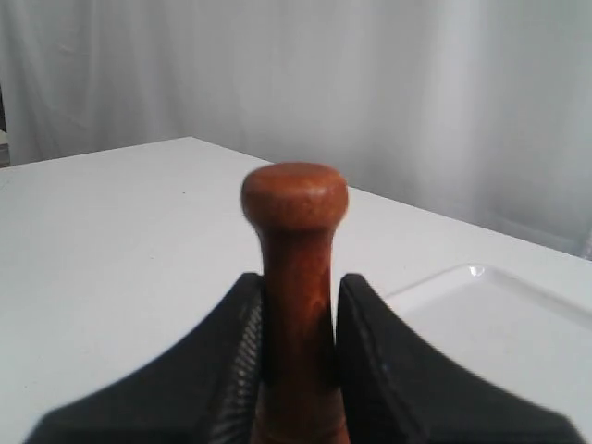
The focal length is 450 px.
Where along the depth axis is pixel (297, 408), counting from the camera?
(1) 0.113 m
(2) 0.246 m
(1) 0.113 m
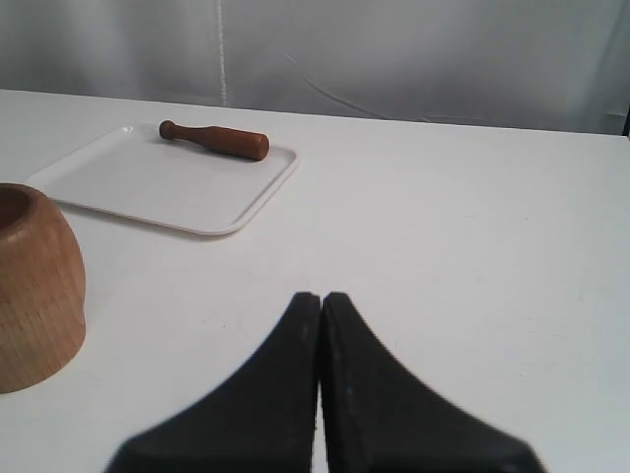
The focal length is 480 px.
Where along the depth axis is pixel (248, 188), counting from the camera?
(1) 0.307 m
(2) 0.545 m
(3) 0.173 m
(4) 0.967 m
(2) 0.545 m
